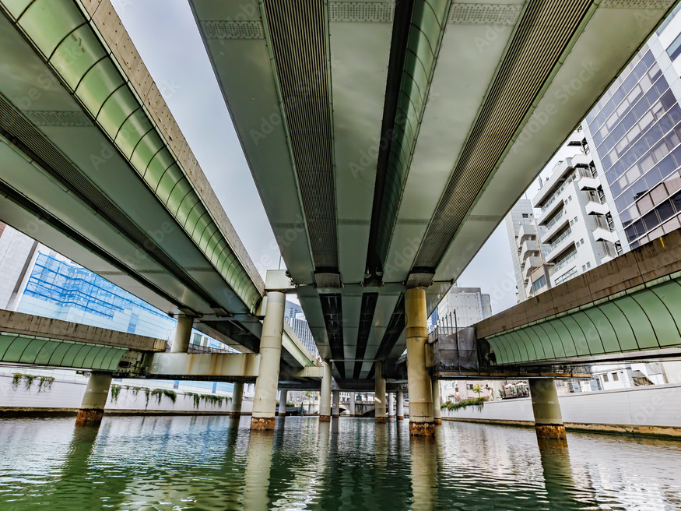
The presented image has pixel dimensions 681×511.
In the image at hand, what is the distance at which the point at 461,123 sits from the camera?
10.4 meters

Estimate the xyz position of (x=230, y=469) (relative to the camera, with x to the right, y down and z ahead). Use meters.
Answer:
(-2.97, 5.77, 9.94)

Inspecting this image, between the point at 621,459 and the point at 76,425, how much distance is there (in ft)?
97.8

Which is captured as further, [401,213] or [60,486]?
[401,213]

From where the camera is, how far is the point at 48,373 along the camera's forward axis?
120 feet

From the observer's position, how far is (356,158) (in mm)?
11863

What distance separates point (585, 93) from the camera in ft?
30.9

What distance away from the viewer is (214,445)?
53.3ft

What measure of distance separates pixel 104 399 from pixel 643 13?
3403 centimetres

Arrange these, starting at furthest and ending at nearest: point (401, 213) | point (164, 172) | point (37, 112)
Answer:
point (401, 213)
point (164, 172)
point (37, 112)

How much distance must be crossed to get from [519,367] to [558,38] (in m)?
17.6

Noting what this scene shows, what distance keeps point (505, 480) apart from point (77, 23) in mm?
13995

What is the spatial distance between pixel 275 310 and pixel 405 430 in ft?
54.8

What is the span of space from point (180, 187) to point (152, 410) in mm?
47793

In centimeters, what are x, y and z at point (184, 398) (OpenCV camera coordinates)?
(-2455, 2241, 5773)

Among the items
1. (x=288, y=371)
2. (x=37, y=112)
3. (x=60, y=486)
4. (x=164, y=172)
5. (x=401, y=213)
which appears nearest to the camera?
(x=60, y=486)

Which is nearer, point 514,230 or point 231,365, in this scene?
point 231,365

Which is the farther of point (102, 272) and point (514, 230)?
point (514, 230)

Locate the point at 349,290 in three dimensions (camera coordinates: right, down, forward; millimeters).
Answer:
(572, 2371, 24639)

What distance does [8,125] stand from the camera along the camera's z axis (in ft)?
32.0

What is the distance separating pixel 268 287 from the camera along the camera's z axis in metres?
26.9

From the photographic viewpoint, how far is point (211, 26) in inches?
316

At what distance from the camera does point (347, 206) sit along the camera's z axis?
47.8ft
